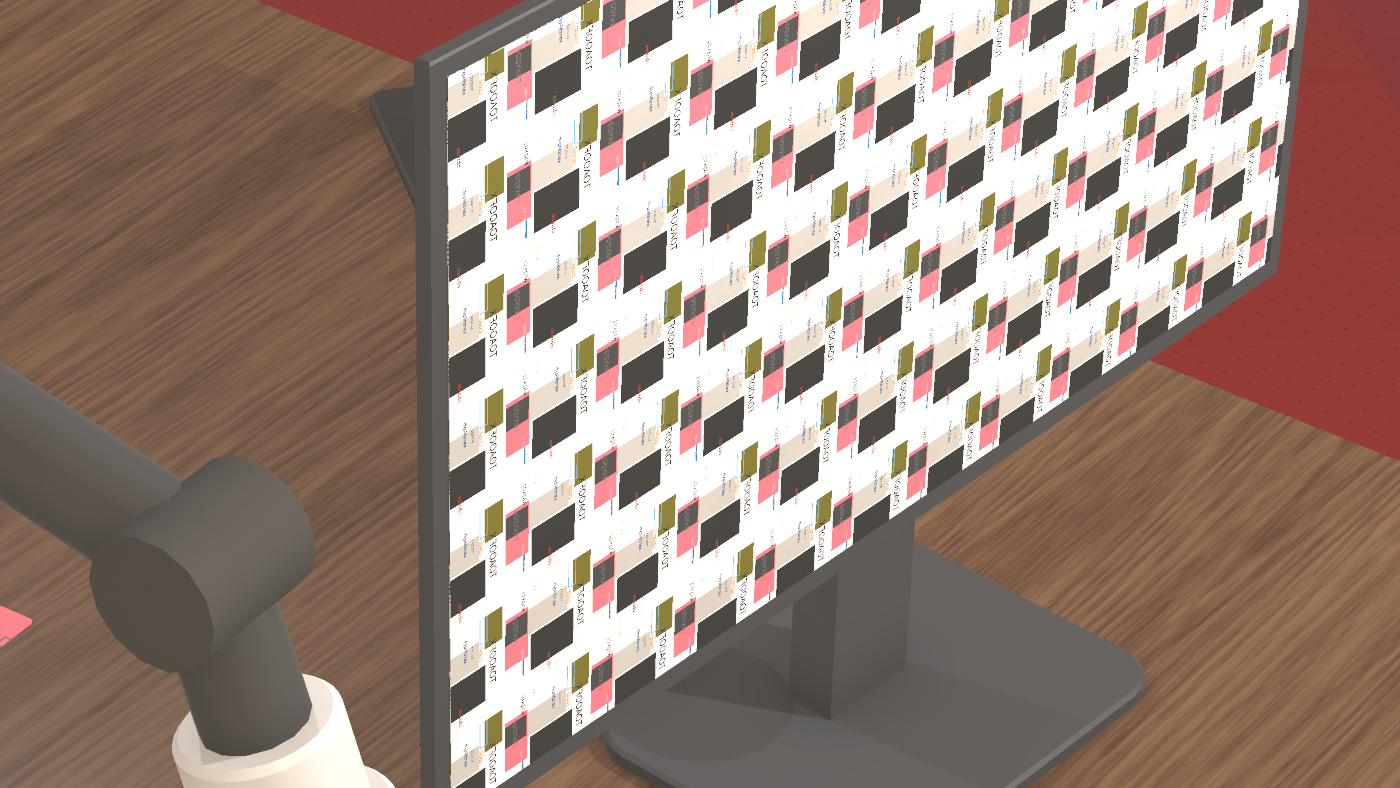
is the monitor located at column 797, row 362 closer than 10 ft to the camera
yes

Please give distance of pixel column 687, row 746 from pixel column 712, row 301. Answer in feet. Round it.
Around 1 ft, point to point.

Guess how far pixel column 738, row 737 is from the lens. Answer in feet. Round it.
About 7 ft.

In the actual world, pixel column 738, row 737 is how far from pixel column 172, row 459, in feet? Round it.
Around 1 ft, point to point.

Measured from the camera, is pixel column 172, row 459 farther than pixel column 712, row 301?
yes

How far is pixel column 687, row 746 from where the picture was taken, in feet? Round it.
7 ft, roughly.

How far back from the lens is pixel column 741, row 375, in feet? Round it.
Roughly 6 ft.

Work out how far pixel column 937, row 482 is from the camera's viewpoint. Answer in feet. Round it.
Roughly 7 ft.

